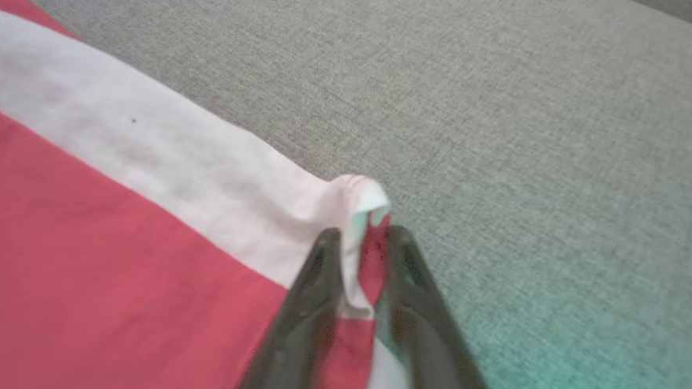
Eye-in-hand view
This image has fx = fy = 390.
<question>distance camera pixel (491, 50)
Tell me briefly.</question>
<answer>Relative to the camera, pixel (491, 50) sits at a depth of 144 mm.</answer>
<question>What is the distance between the camera and pixel (596, 258)? Tell me briefly.</question>
<answer>From where the picture was taken, pixel (596, 258) is about 95 mm away.</answer>
<question>i need the depth for pixel (241, 31)
Tell me briefly.</question>
<answer>The estimated depth of pixel (241, 31) from the camera is 159 mm.</answer>
<question>Tell me which of pixel (243, 26) and pixel (252, 161) sits nearer to the lens. Tell me briefly.</question>
<answer>Between pixel (243, 26) and pixel (252, 161), the one closer to the camera is pixel (252, 161).</answer>
<question>From the camera, how far is pixel (675, 38)? Tell me briefly.</question>
<answer>The camera sees pixel (675, 38) at a depth of 148 mm.</answer>
<question>Give the 3D distance separating pixel (243, 26) and pixel (491, 50). Tell me briefly.</question>
<answer>Straight-line distance, pixel (243, 26) to pixel (491, 50): 98 mm.</answer>
<question>In the actual world, pixel (241, 31) is how far from pixel (224, 163)? Tell me briefly.</question>
<answer>The real-world distance between pixel (241, 31) and pixel (224, 163) is approximately 74 mm.</answer>
<question>What's the depth to pixel (224, 163)? Tell me briefly.</question>
<answer>In camera coordinates, pixel (224, 163) has a depth of 112 mm.</answer>
